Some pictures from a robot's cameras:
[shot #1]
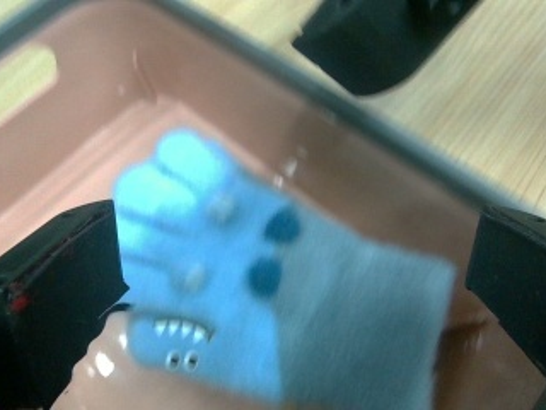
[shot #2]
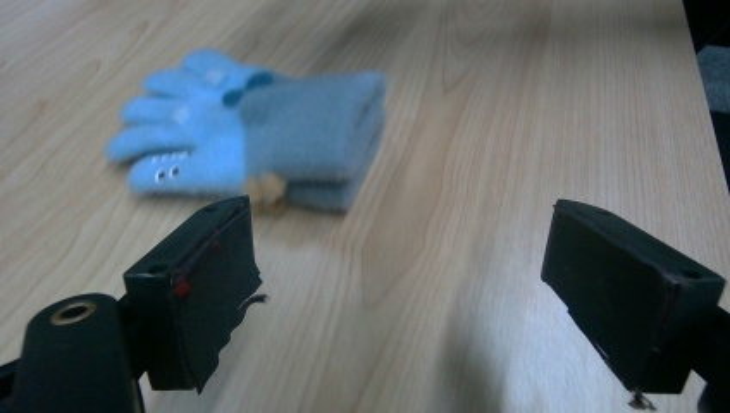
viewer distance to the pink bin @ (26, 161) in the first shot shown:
22.3 cm.
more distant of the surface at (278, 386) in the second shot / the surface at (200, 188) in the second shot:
The surface at (200, 188) in the second shot.
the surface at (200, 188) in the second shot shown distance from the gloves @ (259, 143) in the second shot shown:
3.2 cm.
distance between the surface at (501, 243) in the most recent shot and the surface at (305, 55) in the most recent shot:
16.5 cm.
